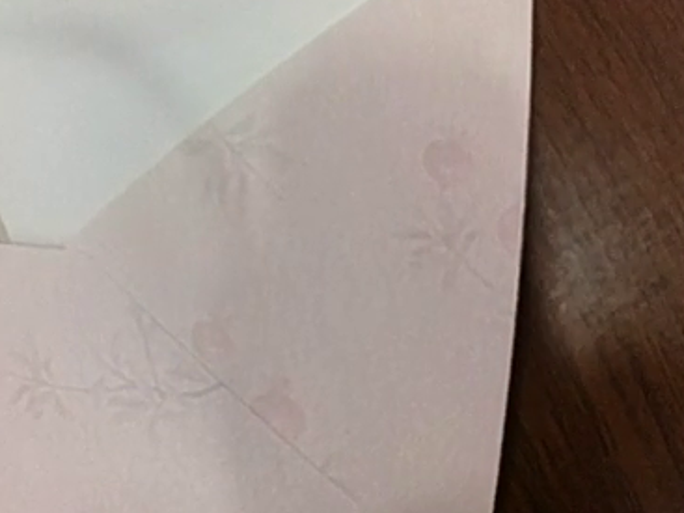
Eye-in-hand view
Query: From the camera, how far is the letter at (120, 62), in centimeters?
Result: 10.0 cm.
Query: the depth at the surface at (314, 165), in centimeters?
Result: 9.4 cm.
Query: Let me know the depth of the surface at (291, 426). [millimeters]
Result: 96 mm.
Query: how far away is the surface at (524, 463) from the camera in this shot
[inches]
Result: 3.5 in.
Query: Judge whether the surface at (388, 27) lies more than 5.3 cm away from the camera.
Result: Yes.
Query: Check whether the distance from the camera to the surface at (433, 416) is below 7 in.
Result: Yes.
